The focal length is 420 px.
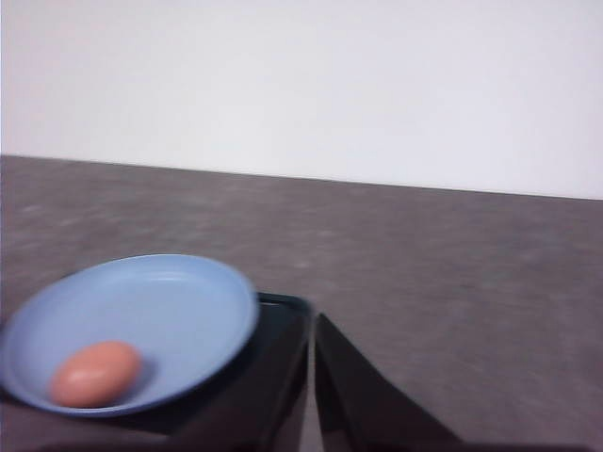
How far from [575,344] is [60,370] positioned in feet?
1.42

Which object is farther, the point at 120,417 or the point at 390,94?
the point at 390,94

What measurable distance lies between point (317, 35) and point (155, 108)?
0.984 feet

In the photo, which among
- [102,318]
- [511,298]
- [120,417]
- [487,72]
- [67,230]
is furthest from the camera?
[487,72]

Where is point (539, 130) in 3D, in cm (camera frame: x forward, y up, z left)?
(66.2, 14.6, -35.5)

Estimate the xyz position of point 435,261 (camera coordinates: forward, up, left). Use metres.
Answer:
(0.520, -0.044, -0.154)

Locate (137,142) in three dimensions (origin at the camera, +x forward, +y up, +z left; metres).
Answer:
(0.764, 0.147, 0.308)

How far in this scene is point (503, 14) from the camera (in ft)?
1.96

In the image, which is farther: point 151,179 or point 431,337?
point 151,179

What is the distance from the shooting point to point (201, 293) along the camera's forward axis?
427 mm

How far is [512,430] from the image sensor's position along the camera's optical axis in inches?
12.36

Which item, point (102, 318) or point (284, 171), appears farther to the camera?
point (284, 171)

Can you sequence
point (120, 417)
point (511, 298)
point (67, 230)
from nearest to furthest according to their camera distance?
1. point (120, 417)
2. point (511, 298)
3. point (67, 230)

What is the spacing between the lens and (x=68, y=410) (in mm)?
276

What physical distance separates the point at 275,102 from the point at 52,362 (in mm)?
496

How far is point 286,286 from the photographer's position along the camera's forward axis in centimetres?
46.4

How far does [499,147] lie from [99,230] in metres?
0.60

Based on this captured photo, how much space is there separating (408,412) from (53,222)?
620 mm

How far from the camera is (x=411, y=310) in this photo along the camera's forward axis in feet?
1.43

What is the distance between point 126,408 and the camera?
283 mm

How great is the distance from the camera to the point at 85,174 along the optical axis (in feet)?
2.40

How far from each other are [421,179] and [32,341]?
23.03 inches

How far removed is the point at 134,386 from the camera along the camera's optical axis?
330 millimetres
